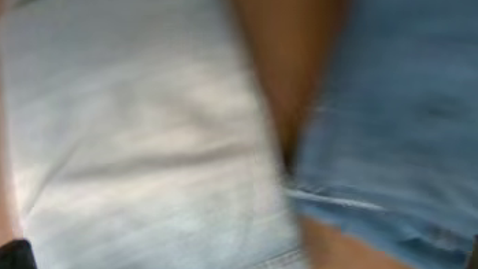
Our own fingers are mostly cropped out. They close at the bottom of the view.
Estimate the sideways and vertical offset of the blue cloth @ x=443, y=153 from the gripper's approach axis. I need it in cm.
right 11.6 centimeters / down 7.4 centimeters
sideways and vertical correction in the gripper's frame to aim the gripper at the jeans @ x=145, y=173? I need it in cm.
left 6.6 centimeters / down 8.5 centimeters
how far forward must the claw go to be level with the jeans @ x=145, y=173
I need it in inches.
approximately 6.1 inches
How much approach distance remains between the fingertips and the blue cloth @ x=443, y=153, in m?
approximately 0.161 meters
